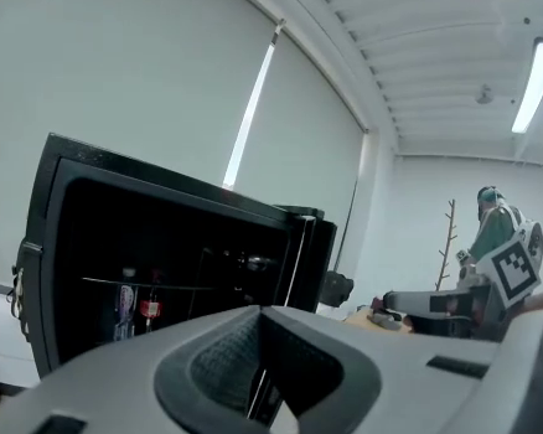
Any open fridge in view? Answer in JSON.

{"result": true}

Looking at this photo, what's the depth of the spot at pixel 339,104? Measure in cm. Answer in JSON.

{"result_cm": 185}

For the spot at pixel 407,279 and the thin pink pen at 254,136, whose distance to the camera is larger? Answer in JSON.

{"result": null}

